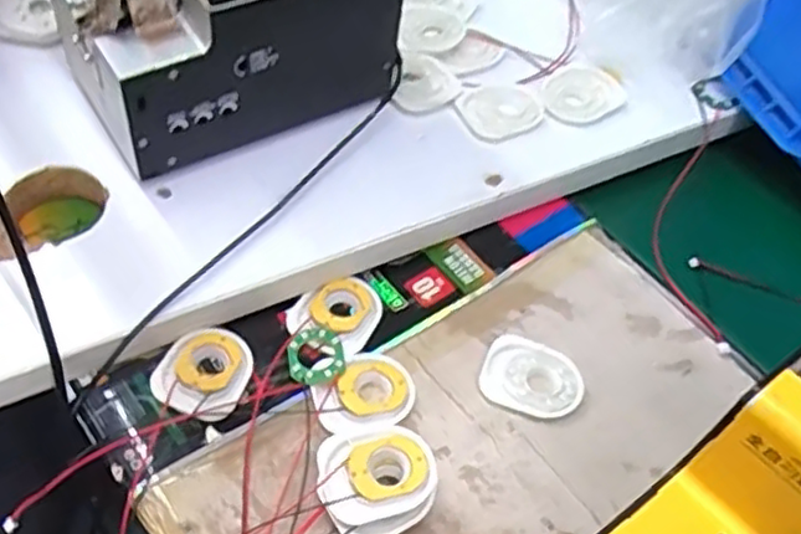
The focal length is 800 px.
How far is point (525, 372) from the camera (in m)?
0.467
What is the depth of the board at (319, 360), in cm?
46.3
